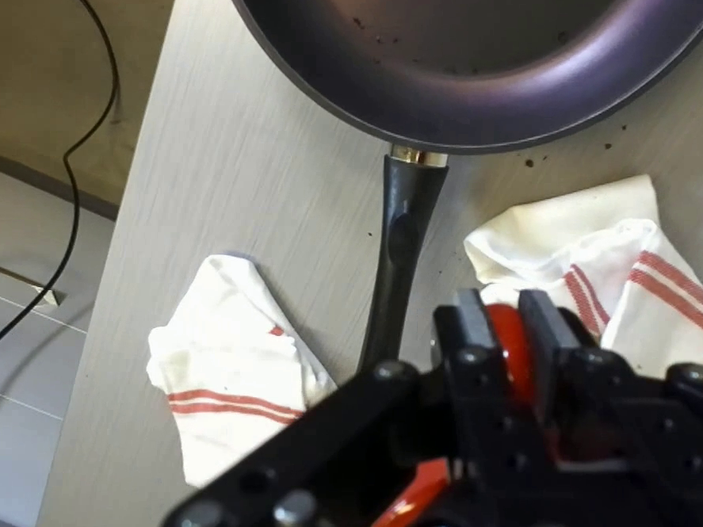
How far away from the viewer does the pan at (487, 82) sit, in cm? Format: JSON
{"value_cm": 39.9}

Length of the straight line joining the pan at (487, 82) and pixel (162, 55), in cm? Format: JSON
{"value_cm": 23.9}

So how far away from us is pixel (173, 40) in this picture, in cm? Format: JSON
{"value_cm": 43.5}

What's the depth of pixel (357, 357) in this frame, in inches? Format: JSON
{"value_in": 20.7}

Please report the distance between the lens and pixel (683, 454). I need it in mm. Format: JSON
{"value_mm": 88}

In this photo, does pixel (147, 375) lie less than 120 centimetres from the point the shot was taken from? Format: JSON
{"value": true}

